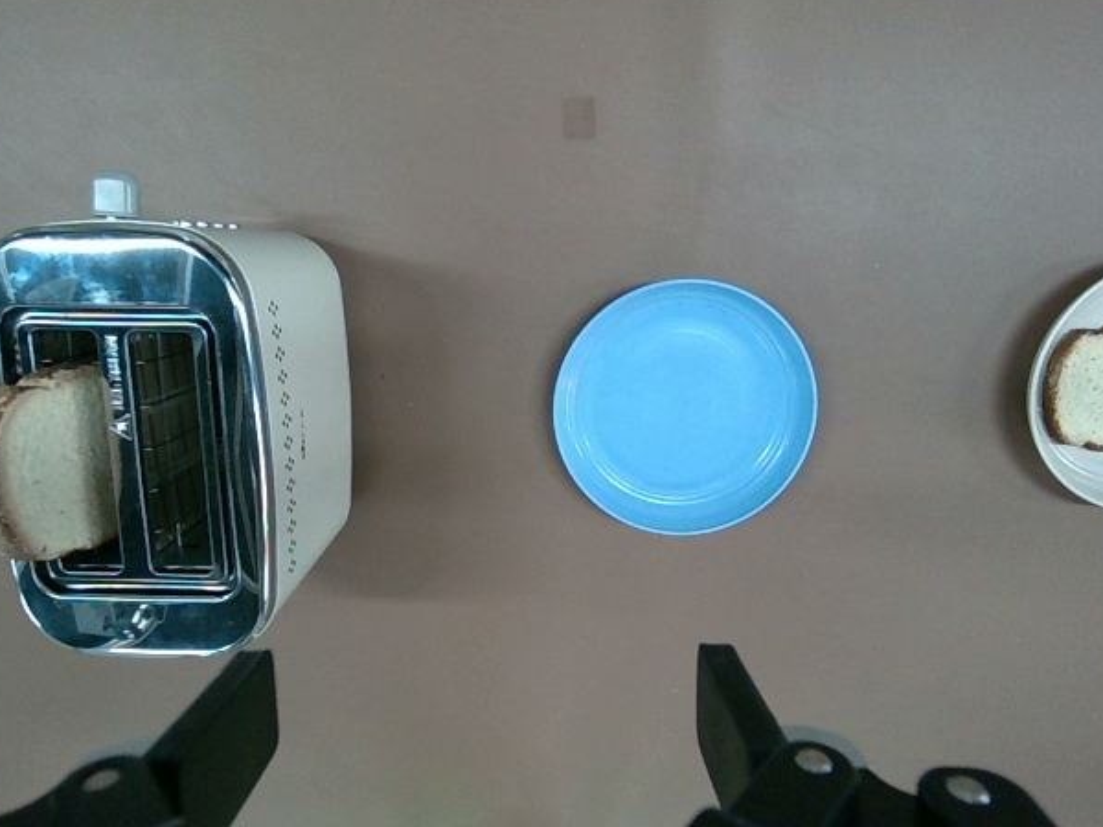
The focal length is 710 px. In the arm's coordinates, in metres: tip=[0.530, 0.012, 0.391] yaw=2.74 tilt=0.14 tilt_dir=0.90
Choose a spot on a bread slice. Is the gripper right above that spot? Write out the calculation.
Bread slice: pixel (39, 441)
Spot straight below the gripper: (542, 362)
Error right in the picture ≈ -0.252 m
Error up in the picture ≈ -0.002 m
Picture right, in the arm's axes = (cos(yaw), sin(yaw)) = (cos(2.74), sin(2.74)) = (-0.920, 0.391)
Picture up, in the arm's axes = (-sin(yaw), cos(yaw)) = (-0.391, -0.920)
Move = error right · picture right + error up · picture up = -0.252 · (-0.920, 0.391) + (-0.002) · (-0.391, -0.920) = (0.233, -0.097) m
Target = tip + move = (0.530, 0.012) + (0.233, -0.097) = (0.763, -0.085) m
Length of the move = √(0.233² + (-0.097)²) = 0.252 m
Lined up (within 0.02 m)? 0.252 ≥ 0.02, so no
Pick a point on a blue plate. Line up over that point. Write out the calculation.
Blue plate: pixel (684, 412)
Spot straight below the gripper: (542, 362)
Error right in the picture ≈ 0.109 m
Error up in the picture ≈ -0.039 m
Picture right, in the arm's axes = (cos(yaw), sin(yaw)) = (cos(2.74), sin(2.74)) = (-0.920, 0.391)
Picture up, in the arm's axes = (-sin(yaw), cos(yaw)) = (-0.391, -0.920)
Move = error right · picture right + error up · picture up = 0.109 · (-0.920, 0.391) + (-0.039) · (-0.391, -0.920) = (-0.085, 0.078) m
Target = tip + move = (0.530, 0.012) + (-0.085, 0.078) = (0.445, 0.090) m
Length of the move = √((-0.085)² + 0.078²) = 0.115 m
Lined up to begin with (within 0.02 m)? 0.115 ≥ 0.02, so no
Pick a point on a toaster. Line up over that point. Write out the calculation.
Toaster: pixel (210, 322)
Spot straight below the gripper: (542, 362)
Error right in the picture ≈ -0.168 m
Error up in the picture ≈ 0.055 m
Picture right, in the arm's axes = (cos(yaw), sin(yaw)) = (cos(2.74), sin(2.74)) = (-0.920, 0.391)
Picture up, in the arm's axes = (-sin(yaw), cos(yaw)) = (-0.391, -0.920)
Move = error right · picture right + error up · picture up = -0.168 · (-0.920, 0.391) + 0.055 · (-0.391, -0.920) = (0.133, -0.116) m
Target = tip + move = (0.530, 0.012) + (0.133, -0.116) = (0.663, -0.104) m
Length of the move = √(0.133² + (-0.116)²) = 0.176 m
Lined up to begin with (within 0.02 m)? 0.176 ≥ 0.02, so no
